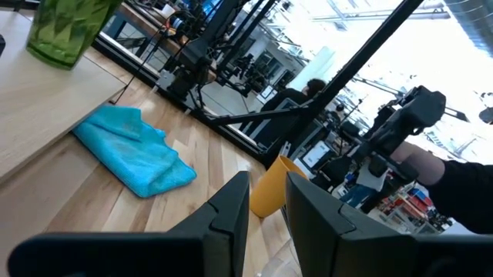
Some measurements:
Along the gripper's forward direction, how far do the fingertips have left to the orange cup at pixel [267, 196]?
Around 0.344 m to go.
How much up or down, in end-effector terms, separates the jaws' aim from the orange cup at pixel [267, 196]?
A correction of 0.226 m down.
